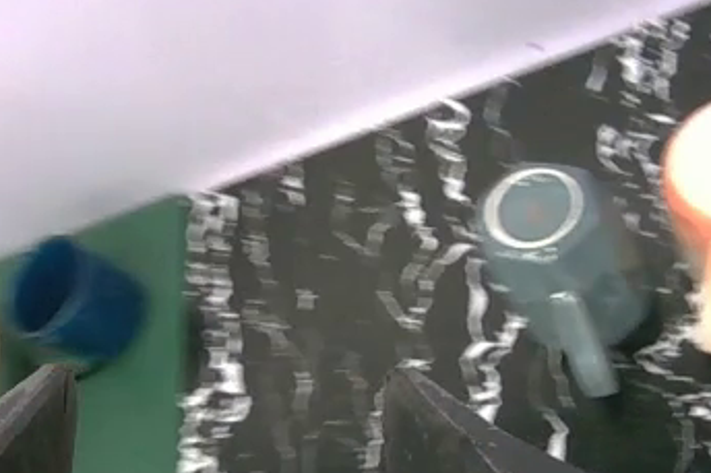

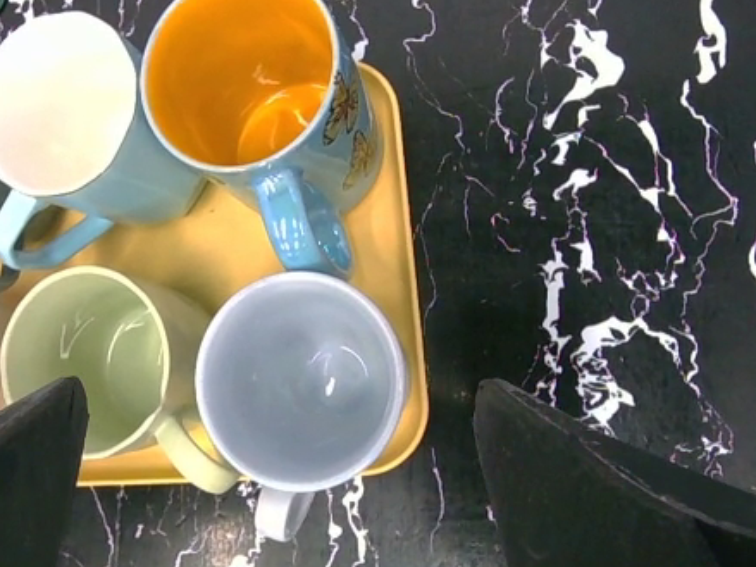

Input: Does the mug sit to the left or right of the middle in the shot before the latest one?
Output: Right.
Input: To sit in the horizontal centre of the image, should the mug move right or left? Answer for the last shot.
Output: Right.
